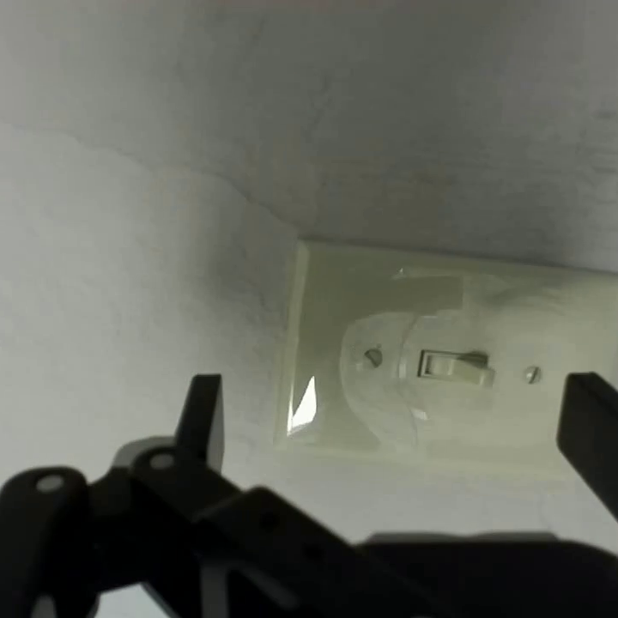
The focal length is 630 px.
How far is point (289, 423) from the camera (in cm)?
23.9
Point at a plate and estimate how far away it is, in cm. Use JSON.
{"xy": [360, 420], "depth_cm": 23.8}
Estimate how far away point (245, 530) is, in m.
0.089
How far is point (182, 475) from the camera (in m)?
0.111
